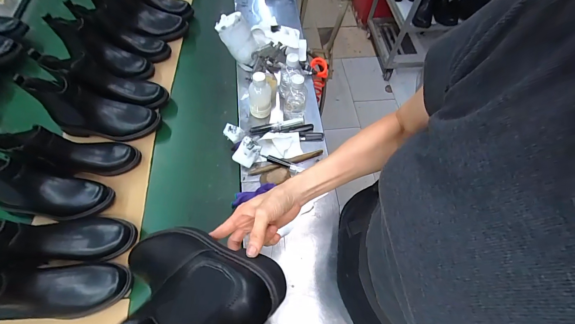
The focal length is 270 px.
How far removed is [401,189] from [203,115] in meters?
0.712

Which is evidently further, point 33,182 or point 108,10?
point 108,10

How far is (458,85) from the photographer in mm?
210

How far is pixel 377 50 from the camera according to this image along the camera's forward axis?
2.195 metres

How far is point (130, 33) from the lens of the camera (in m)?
0.821

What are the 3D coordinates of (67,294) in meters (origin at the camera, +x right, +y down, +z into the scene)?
(-0.422, 0.254, 0.509)

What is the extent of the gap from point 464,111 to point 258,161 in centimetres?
51.6

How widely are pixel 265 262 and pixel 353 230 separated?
6.30 inches

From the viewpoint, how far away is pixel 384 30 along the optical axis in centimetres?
215.5

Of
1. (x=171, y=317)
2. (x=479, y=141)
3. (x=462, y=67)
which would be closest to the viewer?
(x=479, y=141)

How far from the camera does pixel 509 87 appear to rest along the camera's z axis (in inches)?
6.92

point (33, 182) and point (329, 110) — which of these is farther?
point (329, 110)

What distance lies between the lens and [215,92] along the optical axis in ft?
2.892

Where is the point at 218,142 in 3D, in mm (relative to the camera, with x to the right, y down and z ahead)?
(-189, -53, 726)

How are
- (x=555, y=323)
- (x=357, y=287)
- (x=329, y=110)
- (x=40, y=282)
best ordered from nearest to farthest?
(x=555, y=323), (x=357, y=287), (x=40, y=282), (x=329, y=110)

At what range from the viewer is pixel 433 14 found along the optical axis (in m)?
1.577

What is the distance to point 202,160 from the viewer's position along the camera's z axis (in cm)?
73.7

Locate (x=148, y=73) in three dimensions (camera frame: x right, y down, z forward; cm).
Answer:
(-44.2, -28.1, 84.1)

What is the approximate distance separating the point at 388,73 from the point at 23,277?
2008 millimetres

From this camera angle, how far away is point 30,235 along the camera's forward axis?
0.498 meters

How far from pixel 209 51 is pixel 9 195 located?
0.691 metres

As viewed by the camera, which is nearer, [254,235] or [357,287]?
[254,235]

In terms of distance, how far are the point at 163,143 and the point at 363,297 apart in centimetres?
64.6
